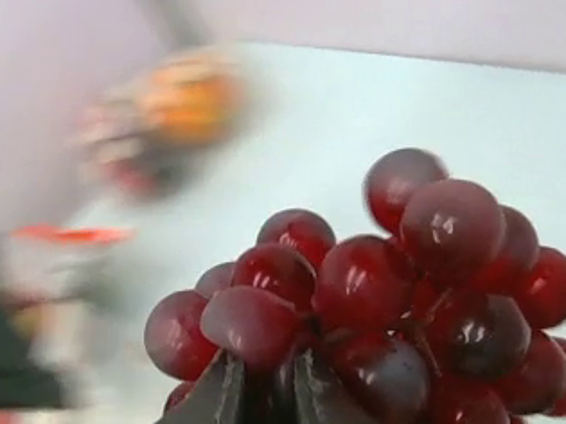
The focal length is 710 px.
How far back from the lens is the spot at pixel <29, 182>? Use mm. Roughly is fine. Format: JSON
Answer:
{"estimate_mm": 842}
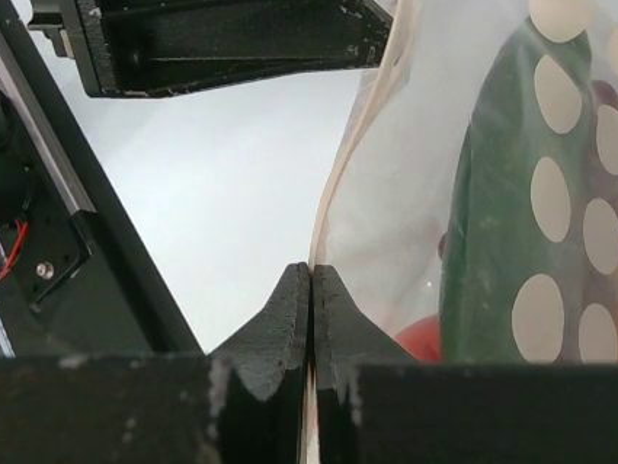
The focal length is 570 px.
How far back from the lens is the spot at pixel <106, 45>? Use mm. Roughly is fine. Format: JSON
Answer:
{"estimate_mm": 164}
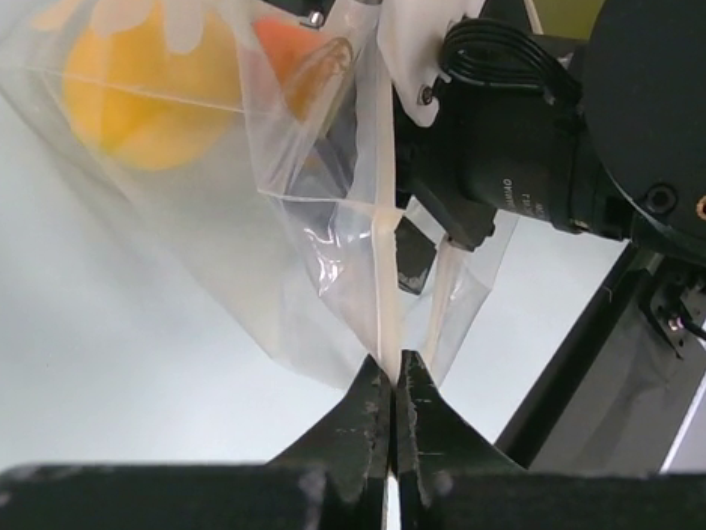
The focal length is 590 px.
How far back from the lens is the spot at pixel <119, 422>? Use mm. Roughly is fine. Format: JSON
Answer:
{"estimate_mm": 268}
